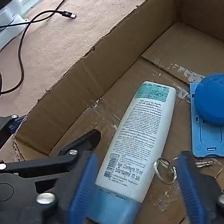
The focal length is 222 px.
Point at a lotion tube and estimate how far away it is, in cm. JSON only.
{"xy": [137, 138], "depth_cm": 18.7}
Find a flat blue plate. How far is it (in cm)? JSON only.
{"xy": [211, 138], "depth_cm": 19.8}
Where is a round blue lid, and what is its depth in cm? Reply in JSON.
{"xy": [219, 100], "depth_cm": 19.3}
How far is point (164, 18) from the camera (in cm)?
26.6
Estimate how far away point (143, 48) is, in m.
0.270
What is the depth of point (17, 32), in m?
0.375
